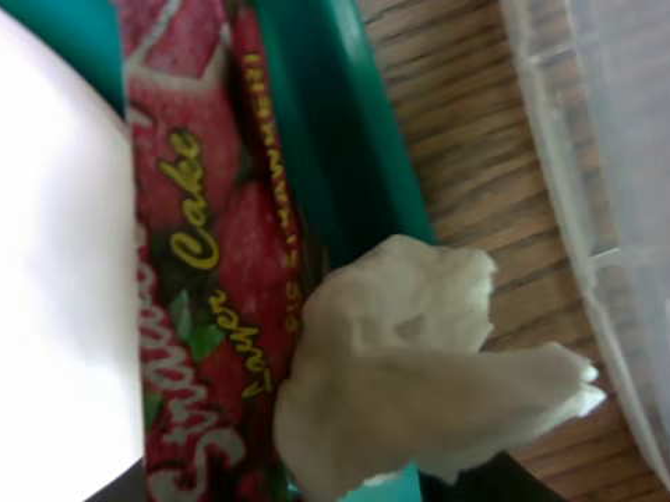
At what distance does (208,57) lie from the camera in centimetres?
6.5

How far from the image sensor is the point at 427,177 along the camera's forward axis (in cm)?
9.9

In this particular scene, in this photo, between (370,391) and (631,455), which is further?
(631,455)

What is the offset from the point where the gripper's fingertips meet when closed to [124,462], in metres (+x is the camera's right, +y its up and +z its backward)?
(-0.049, -0.016, -0.012)

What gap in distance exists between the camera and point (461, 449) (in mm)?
60

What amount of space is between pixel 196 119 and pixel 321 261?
0.043 metres

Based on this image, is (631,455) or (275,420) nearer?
(275,420)

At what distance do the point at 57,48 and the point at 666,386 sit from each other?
6.22 inches

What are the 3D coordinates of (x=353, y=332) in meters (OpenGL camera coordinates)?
(0.003, -0.013, -0.071)

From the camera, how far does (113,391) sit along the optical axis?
0.104m

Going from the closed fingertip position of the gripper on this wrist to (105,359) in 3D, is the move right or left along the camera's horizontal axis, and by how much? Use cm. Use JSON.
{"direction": "left", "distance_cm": 5.0}

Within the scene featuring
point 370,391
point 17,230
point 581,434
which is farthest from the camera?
point 581,434

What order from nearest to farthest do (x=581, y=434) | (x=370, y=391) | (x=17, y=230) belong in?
1. (x=370, y=391)
2. (x=17, y=230)
3. (x=581, y=434)

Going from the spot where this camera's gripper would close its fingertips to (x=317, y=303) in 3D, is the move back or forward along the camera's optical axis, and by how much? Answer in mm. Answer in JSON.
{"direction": "back", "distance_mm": 21}

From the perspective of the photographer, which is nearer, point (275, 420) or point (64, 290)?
point (275, 420)

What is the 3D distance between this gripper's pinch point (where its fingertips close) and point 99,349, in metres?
0.053

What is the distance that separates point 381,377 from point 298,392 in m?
0.013

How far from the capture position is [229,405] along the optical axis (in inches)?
2.51

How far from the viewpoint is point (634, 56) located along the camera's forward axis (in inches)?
3.59

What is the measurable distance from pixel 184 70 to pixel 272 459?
0.058 m

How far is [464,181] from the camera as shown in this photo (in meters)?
0.100

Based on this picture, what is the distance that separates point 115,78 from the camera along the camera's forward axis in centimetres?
9.0

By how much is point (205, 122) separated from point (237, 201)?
0.48 inches

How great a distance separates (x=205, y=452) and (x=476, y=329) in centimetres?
4.7

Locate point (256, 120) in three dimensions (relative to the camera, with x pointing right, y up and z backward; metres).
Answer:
(-0.013, 0.021, -0.072)

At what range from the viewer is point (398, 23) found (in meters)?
0.091

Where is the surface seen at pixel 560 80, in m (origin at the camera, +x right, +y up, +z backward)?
(0.046, 0.035, -0.092)
